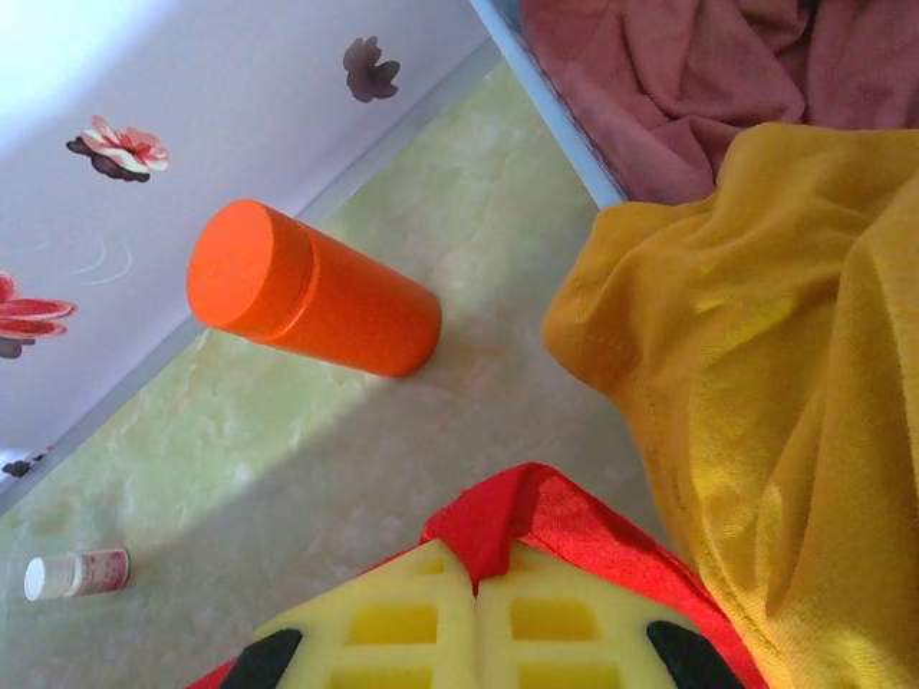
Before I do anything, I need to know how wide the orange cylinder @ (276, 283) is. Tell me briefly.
47 millimetres, roughly.

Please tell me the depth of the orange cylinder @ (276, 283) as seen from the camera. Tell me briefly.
I'd say 199 millimetres.

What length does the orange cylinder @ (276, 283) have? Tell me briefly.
I'd guess 116 millimetres.

